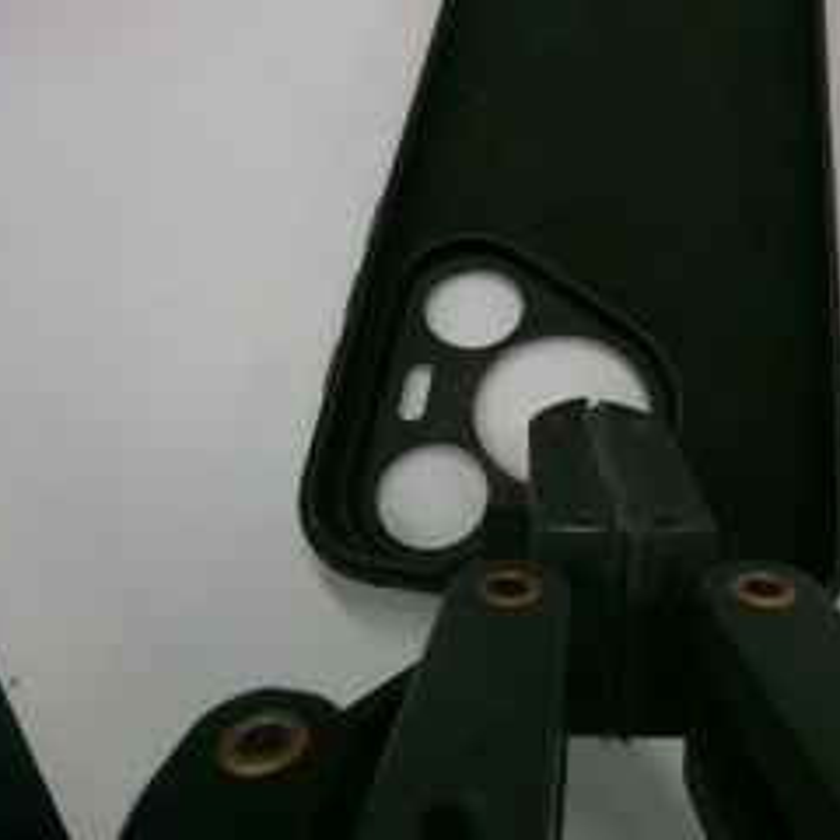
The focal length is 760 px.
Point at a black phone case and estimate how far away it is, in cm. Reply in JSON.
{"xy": [607, 176], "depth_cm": 14.9}
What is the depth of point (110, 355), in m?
0.140
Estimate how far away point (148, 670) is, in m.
0.114
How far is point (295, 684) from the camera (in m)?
0.112
